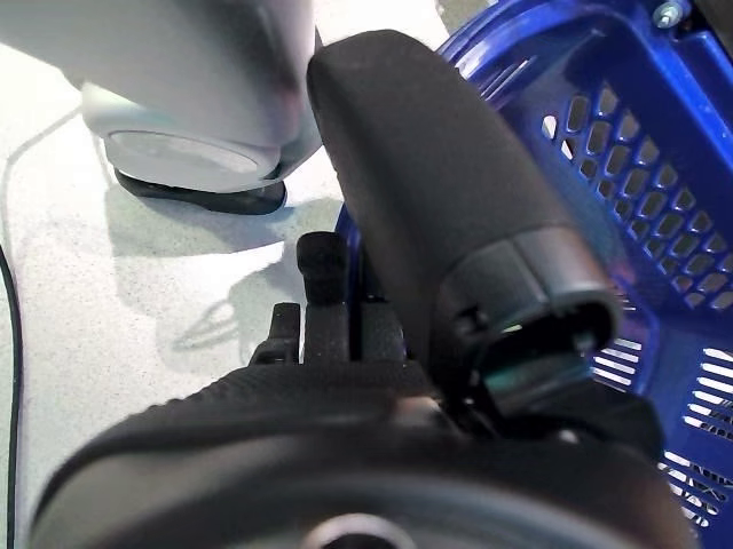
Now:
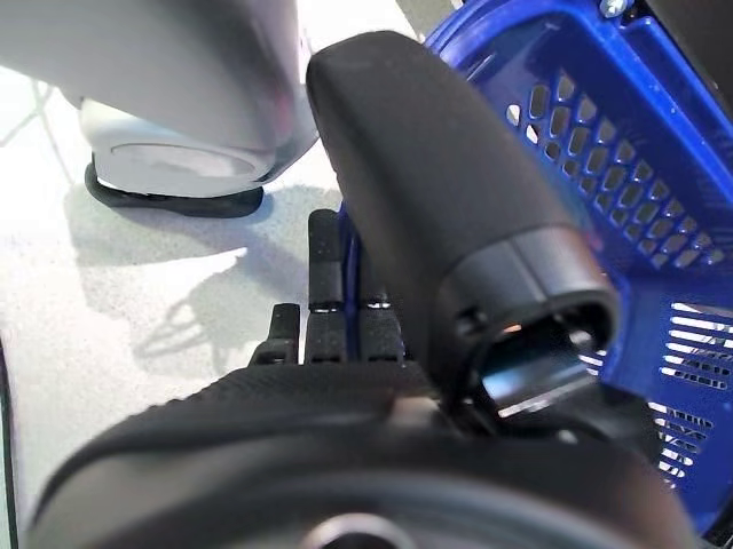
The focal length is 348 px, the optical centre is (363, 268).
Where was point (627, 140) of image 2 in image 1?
[670, 163]
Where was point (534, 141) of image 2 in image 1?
[569, 157]
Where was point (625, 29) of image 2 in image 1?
[679, 42]
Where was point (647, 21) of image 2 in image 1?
[703, 35]
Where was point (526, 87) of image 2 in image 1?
[564, 98]
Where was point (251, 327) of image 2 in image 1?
[259, 326]
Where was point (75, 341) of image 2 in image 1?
[89, 323]
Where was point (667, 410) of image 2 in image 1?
[690, 464]
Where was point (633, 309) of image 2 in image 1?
[667, 349]
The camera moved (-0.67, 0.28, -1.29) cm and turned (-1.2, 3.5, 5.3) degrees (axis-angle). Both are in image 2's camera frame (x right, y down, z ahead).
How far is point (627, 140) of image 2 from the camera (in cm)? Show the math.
Same point in image 1: (670, 163)
Lens distortion: small
With the camera's turn undone = (670, 163) rotated by (1.2, -3.5, -5.3) degrees = (625, 134)
Disparity in y = 134 − 140 = -6 px, too small to triangulate
Depth by eye ≈ 30.4 cm
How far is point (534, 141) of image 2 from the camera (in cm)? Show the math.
Same point in image 1: (569, 157)
Lens distortion: small
With the camera's turn undone = (569, 157) rotated by (1.2, -3.5, -5.3) degrees = (532, 135)
Disparity in y = 135 − 141 = -6 px, too small to triangulate
Depth by eye ≈ 32.1 cm
